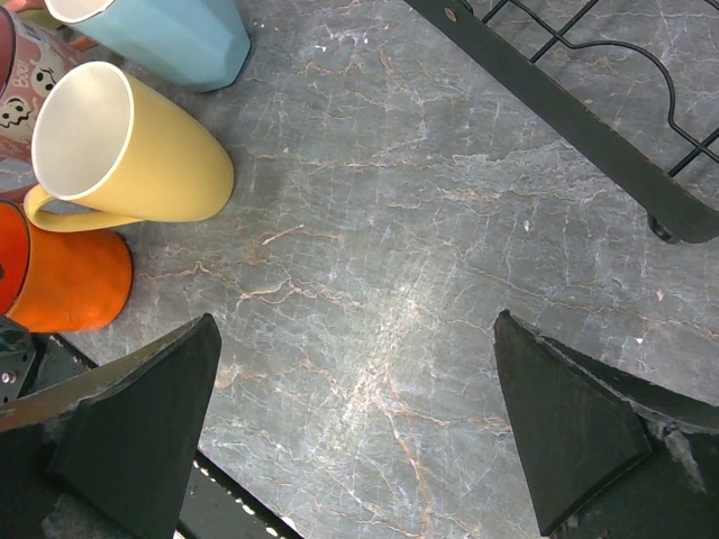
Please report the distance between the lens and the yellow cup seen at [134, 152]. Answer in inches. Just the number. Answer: 10.1
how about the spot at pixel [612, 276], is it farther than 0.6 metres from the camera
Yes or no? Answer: no
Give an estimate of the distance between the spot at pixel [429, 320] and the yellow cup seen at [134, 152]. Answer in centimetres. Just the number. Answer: 18.6
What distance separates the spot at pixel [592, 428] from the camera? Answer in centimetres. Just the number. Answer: 8.7
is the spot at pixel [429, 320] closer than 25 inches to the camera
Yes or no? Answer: yes
